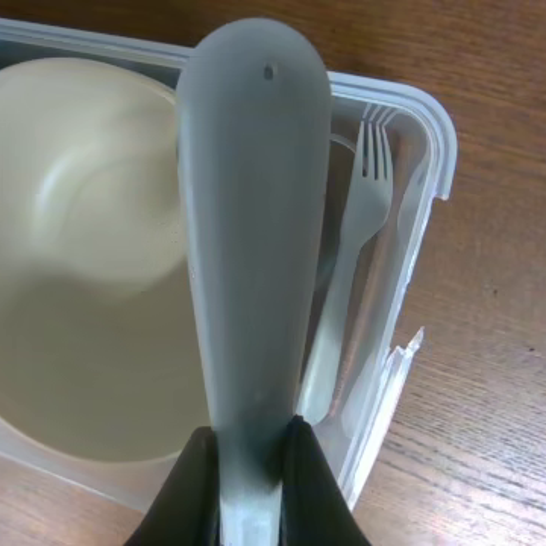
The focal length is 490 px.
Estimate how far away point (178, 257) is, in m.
0.26
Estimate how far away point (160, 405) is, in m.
0.23
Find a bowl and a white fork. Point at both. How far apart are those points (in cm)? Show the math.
Bowl: pixel (47, 241), depth ≈ 26.1 cm
White fork: pixel (370, 182), depth ≈ 24.2 cm
Offset in the image plane ≈ 16.9 cm
Depth offset = 26.1 - 24.2 = 1.9 cm
Distance = sqrt(offset in the image plane^2 + depth offset^2) = sqrt(16.9^2 + 1.9^2) = 17.0 cm
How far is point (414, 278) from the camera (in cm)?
25.1
